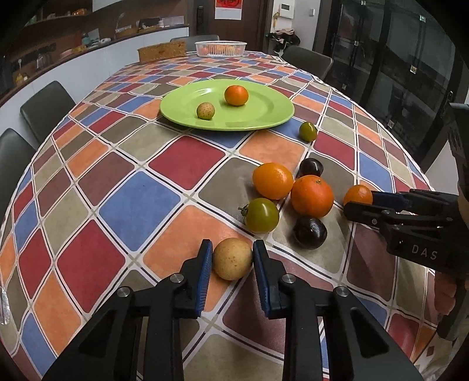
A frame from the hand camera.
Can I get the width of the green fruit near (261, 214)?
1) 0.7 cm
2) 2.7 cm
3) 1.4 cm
2) 2.7 cm

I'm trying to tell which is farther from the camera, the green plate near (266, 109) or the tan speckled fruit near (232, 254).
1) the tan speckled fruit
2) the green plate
2) the green plate

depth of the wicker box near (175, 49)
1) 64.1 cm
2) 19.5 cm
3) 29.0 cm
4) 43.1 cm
1) 64.1 cm

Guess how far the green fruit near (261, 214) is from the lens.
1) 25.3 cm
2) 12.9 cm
2) 12.9 cm

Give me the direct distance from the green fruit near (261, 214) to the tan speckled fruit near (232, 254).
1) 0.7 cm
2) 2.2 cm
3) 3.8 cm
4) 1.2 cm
3) 3.8 cm

